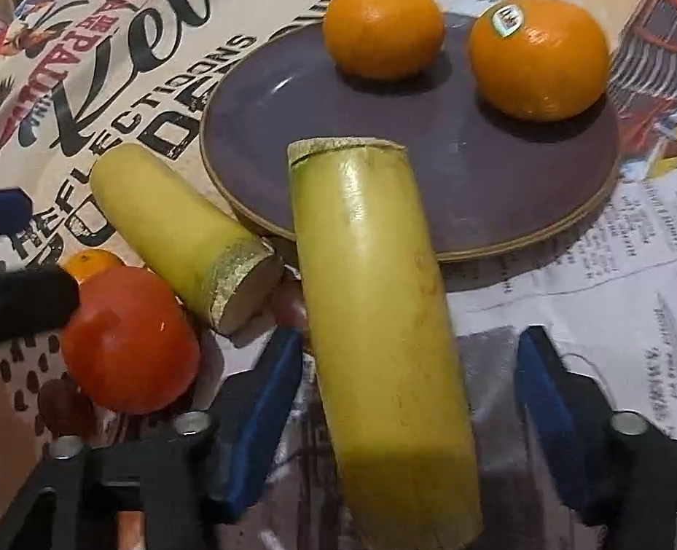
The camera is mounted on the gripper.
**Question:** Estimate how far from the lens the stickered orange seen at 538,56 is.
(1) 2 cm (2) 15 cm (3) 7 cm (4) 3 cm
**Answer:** 2

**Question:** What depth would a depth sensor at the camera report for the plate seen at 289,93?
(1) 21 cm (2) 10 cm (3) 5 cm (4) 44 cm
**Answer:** 1

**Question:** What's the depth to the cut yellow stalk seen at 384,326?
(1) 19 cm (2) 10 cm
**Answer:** 2

